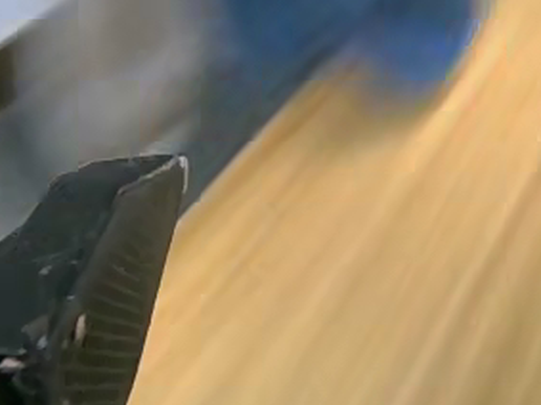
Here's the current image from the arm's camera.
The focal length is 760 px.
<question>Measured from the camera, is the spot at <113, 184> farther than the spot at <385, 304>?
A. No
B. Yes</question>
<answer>A</answer>
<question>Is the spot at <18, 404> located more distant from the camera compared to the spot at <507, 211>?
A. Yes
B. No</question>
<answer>B</answer>
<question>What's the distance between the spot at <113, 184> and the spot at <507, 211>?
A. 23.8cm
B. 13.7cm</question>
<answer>A</answer>
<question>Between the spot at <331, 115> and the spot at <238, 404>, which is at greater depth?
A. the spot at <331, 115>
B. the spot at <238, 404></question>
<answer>A</answer>
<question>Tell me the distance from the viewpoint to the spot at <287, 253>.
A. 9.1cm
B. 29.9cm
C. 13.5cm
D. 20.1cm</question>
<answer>B</answer>
